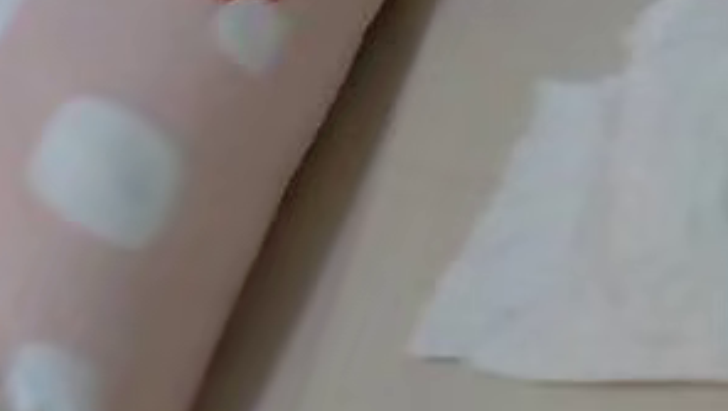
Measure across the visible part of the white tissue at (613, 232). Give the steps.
True size ~ 9.0 cm
Opposite edges: (591, 381), (647, 11)
Size in the image = sqrt((647 - 591)**2 + (381 - 11)**2) = 374 px
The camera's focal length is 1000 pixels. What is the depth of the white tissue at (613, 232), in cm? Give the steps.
Depth = focal length * true size / size in the image = 1000 * 9.0 / 374 = 24.1 cm
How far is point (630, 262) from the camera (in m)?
0.231
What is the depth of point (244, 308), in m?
0.322
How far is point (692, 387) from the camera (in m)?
0.207
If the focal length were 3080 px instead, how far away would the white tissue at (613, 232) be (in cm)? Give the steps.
Depth = focal length * true size / size in the image = 3080 * 9.0 / 374 = 74.1 cm
